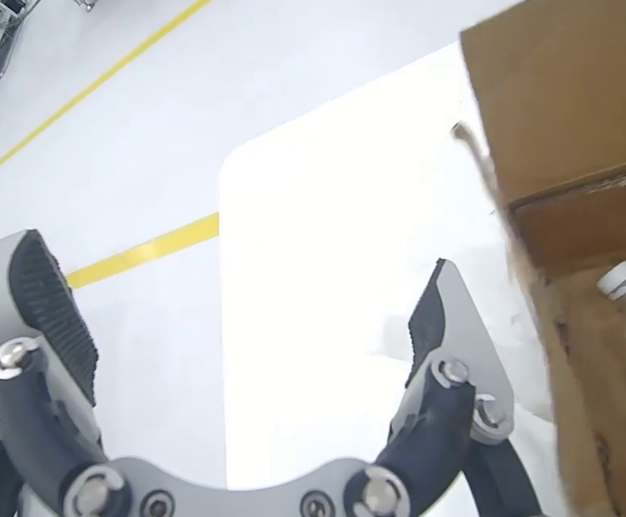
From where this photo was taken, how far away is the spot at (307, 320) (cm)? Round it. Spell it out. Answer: Forty-eight centimetres.
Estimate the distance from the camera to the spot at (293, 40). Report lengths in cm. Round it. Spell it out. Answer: One hundred fifty-four centimetres.
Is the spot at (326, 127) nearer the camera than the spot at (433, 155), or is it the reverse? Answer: The spot at (433, 155).
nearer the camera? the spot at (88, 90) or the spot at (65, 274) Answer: The spot at (65, 274).
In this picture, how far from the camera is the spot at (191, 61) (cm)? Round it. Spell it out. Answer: One hundred eighty-two centimetres.
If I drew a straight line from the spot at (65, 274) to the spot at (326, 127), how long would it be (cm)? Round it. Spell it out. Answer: One hundred seventy-eight centimetres.
